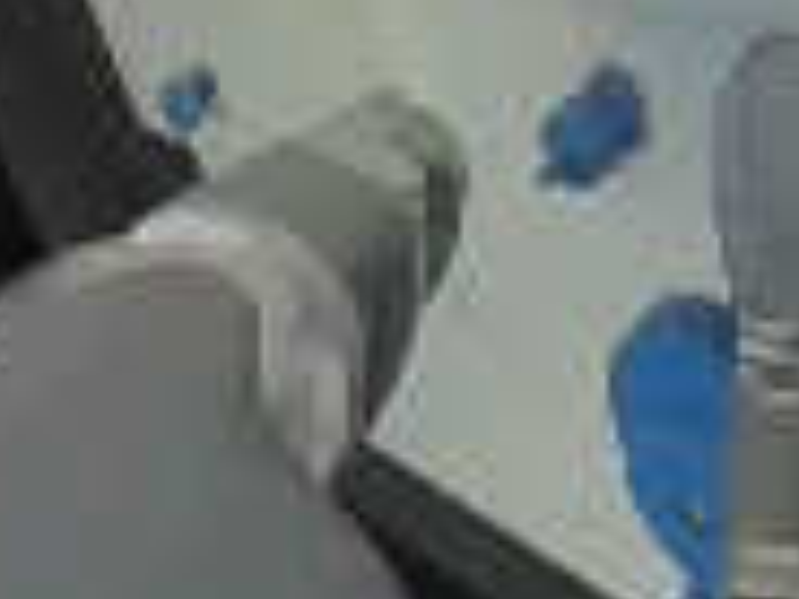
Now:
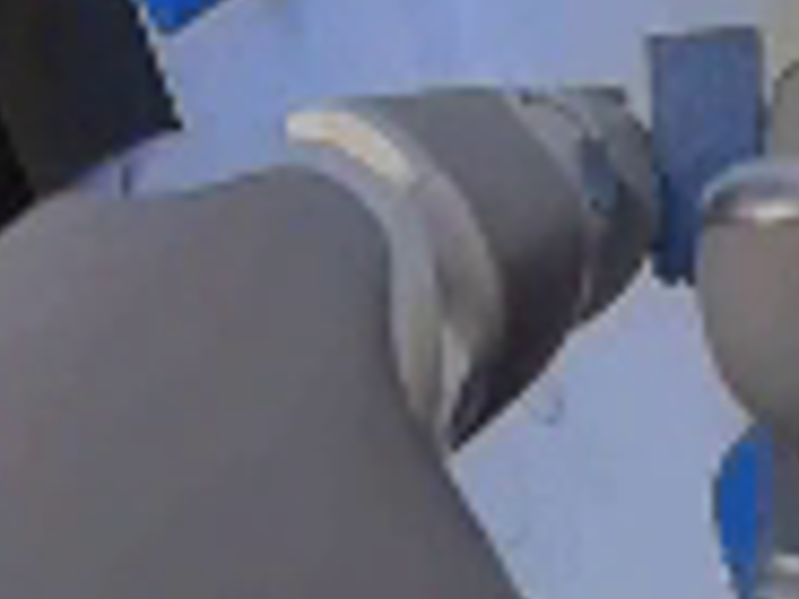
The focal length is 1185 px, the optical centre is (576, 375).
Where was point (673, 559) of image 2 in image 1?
[589, 465]
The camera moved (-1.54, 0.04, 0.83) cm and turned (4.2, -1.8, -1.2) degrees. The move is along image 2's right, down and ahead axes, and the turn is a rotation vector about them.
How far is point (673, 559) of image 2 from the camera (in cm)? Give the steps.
Match in image 1: (589, 465)
Lens distortion: too large to triangulate
Depth ≈ 30.4 cm
